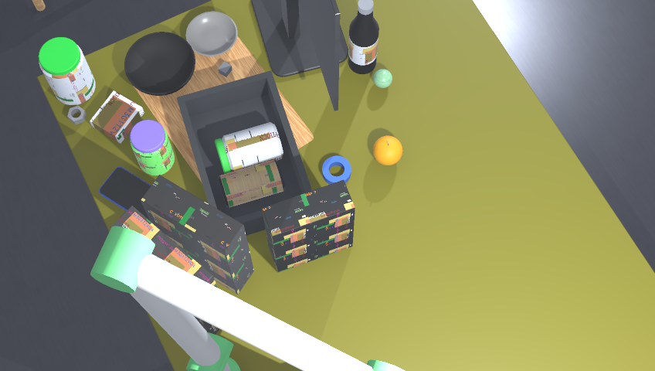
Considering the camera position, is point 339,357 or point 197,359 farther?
point 197,359

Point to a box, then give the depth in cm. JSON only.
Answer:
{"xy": [310, 226], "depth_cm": 183.8}

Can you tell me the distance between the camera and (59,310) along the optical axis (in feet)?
8.964

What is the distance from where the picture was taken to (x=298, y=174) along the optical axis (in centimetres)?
202.9

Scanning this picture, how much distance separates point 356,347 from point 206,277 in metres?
0.391

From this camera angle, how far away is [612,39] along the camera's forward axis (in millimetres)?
3038

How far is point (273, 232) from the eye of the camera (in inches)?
71.59

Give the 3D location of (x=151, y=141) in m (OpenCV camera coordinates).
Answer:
(-0.341, -0.086, 1.986)

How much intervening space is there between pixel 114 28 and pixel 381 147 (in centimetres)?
130.1

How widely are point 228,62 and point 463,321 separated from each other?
0.738 meters

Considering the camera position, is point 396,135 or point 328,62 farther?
point 396,135

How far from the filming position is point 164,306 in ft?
4.757

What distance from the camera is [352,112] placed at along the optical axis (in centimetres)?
214.7

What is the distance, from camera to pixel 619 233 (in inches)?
80.57

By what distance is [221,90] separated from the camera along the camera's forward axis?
2082 millimetres

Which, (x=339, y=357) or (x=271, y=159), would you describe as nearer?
(x=339, y=357)

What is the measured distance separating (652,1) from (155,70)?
1.647 meters

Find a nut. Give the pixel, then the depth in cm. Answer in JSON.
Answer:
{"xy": [75, 110], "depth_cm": 213.9}

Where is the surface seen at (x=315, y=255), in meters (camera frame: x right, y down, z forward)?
(-0.023, 0.136, 2.003)
